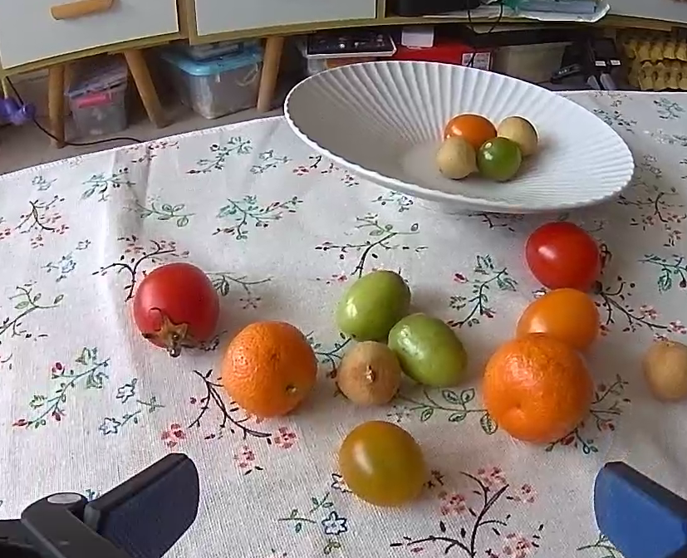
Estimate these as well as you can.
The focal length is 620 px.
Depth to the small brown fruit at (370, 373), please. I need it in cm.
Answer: 23.1 cm
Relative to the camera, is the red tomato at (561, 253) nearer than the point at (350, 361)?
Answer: no
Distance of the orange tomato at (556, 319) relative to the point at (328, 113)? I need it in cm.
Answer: 20.1 cm
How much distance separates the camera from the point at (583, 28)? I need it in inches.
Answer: 51.0 in
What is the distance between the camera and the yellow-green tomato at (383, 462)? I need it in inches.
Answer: 7.8 in
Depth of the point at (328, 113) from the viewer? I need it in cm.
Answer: 37.4 cm
